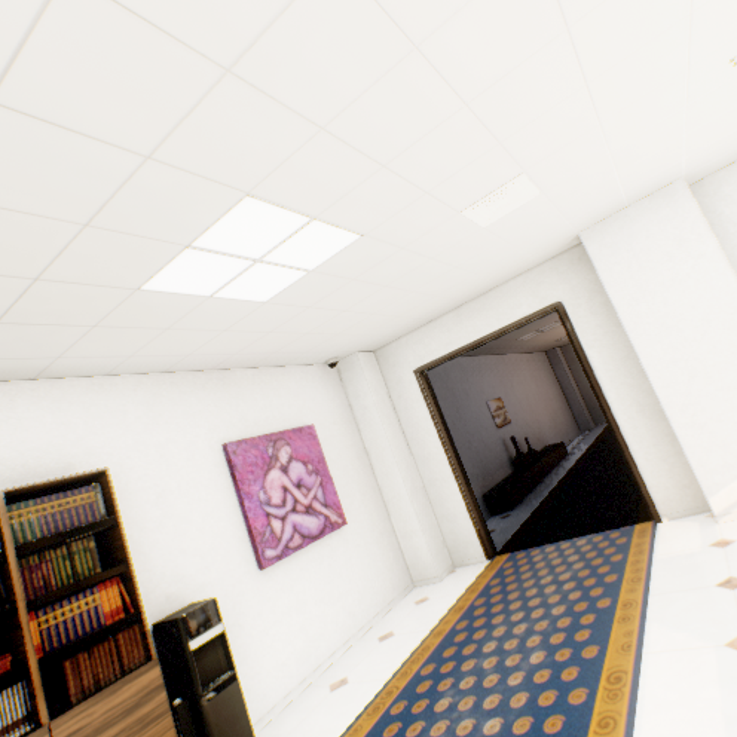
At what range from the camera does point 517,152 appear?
9.08 feet

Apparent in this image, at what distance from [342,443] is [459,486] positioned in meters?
1.57

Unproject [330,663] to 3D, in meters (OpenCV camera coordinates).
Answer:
(-0.34, 2.76, 4.56)

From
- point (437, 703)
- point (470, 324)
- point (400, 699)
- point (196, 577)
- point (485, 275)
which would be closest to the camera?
point (437, 703)

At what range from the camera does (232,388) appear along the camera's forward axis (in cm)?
496

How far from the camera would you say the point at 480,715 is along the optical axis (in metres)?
2.82

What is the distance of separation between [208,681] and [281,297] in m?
2.75

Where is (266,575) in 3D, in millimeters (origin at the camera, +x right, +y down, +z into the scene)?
(-904, 1867, 4415)

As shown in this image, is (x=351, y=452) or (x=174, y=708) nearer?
(x=174, y=708)

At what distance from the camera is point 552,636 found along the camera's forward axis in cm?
336

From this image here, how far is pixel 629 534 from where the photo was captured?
15.5 feet

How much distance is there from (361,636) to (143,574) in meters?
2.40

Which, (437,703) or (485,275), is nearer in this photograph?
(437,703)

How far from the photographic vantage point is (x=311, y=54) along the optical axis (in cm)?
167

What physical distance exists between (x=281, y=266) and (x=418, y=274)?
1.47m

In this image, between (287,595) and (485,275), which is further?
(485,275)

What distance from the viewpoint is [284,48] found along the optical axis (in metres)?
1.61

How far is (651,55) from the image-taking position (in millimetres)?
2290

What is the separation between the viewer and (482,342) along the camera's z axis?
224 inches

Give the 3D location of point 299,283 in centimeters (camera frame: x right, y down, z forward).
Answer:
(-50, -63, 353)

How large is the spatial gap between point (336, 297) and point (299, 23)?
260cm

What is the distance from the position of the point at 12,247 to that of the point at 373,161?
167cm

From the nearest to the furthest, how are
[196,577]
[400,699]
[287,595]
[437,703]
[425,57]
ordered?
[425,57], [437,703], [400,699], [196,577], [287,595]
